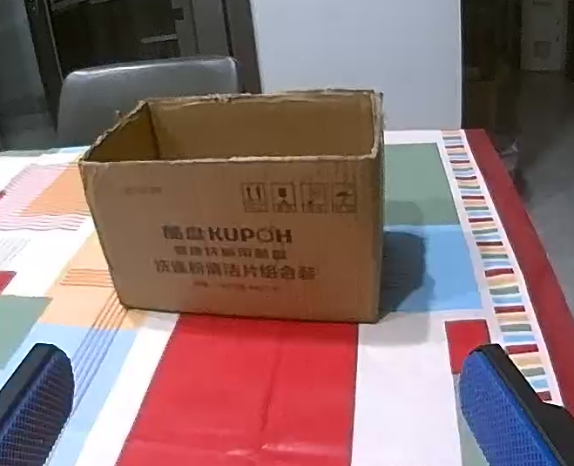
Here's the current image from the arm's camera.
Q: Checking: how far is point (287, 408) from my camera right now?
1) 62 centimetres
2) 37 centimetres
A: 2)
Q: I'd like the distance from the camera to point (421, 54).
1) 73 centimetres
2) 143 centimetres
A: 2)
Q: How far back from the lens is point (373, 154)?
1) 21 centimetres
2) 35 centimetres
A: 2)
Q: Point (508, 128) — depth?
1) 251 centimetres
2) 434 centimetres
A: 1)
